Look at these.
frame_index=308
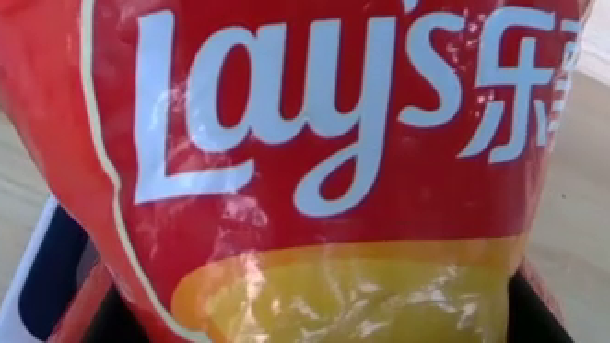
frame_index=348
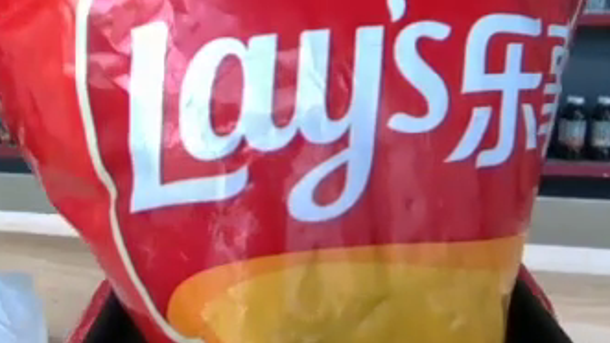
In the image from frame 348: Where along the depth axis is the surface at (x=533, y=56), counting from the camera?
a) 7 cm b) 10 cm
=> a) 7 cm
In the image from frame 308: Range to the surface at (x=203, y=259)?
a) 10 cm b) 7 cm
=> b) 7 cm
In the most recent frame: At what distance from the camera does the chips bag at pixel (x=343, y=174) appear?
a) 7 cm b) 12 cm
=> a) 7 cm
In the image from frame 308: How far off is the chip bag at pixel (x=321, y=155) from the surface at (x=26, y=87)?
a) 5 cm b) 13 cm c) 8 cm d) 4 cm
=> d) 4 cm
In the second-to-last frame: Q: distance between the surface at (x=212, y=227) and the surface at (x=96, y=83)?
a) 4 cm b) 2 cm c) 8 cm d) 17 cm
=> b) 2 cm
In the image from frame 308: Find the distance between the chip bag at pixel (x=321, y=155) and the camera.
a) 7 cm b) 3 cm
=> a) 7 cm
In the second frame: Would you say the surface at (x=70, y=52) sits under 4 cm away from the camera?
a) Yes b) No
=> b) No
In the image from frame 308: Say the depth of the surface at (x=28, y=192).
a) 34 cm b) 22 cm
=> b) 22 cm
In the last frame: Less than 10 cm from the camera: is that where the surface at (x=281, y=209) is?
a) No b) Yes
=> b) Yes
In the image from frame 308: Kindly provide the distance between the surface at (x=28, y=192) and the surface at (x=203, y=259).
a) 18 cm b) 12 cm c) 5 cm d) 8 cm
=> a) 18 cm
